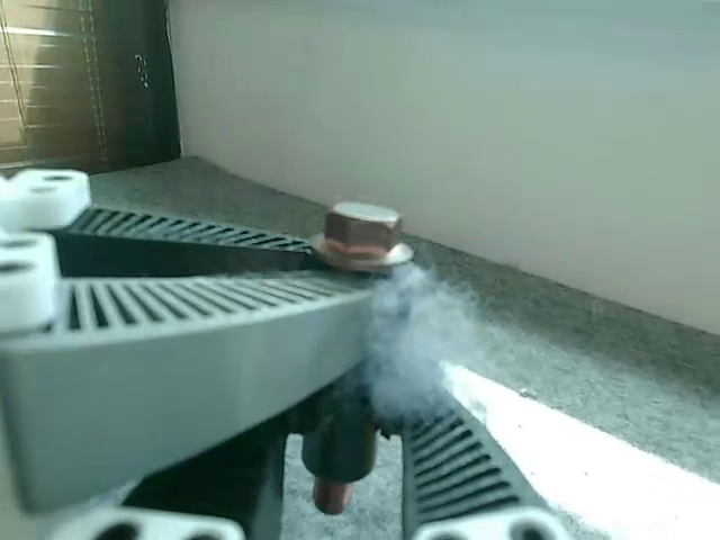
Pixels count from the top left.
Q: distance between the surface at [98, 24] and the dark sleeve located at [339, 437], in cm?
Approximately 69.6 centimeters.

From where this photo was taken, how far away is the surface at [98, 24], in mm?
624 millimeters or so.

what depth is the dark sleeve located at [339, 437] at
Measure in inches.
I'd estimate 4.5 inches.

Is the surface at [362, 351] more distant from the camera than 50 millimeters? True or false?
true

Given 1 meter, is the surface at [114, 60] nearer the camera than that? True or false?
true

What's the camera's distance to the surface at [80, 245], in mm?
Approximately 96 millimeters.

